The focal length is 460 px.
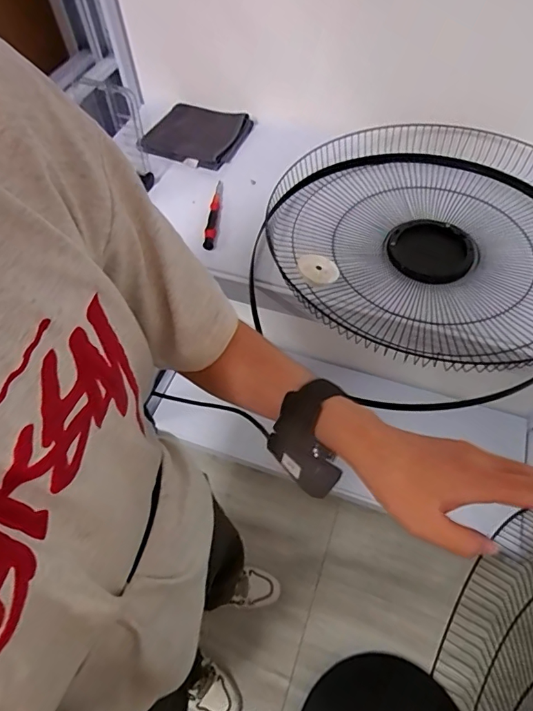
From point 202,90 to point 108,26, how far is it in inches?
7.77

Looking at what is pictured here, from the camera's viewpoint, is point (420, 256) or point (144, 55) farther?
point (144, 55)

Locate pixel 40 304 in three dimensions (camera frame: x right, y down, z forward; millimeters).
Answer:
(-121, -27, 249)

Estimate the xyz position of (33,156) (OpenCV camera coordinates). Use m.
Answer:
(-0.125, -0.107, 0.249)

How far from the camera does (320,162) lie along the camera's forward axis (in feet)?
2.680

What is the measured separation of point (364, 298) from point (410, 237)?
152mm

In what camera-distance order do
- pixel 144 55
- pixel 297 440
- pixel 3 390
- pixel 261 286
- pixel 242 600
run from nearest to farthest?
pixel 3 390 → pixel 297 440 → pixel 261 286 → pixel 144 55 → pixel 242 600

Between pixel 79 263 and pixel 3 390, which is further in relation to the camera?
pixel 79 263

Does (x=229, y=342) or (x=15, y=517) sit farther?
(x=229, y=342)

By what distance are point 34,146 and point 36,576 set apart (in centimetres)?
23.3

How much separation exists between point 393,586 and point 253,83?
4.314ft

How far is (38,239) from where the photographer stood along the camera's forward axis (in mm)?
245

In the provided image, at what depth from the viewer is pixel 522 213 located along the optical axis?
31.25 inches

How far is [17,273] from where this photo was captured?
0.238 metres

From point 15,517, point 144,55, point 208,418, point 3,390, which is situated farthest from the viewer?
point 208,418

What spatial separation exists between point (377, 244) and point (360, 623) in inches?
41.49

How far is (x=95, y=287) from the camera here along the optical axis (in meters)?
0.287

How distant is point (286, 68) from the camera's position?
2.813 ft

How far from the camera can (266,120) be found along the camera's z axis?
0.941m

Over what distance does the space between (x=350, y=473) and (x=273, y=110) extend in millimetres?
916

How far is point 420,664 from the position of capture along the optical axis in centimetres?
119.6

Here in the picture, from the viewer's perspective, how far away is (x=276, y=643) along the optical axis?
4.110 feet

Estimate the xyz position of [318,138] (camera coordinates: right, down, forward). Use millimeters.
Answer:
(104, -435, 927)
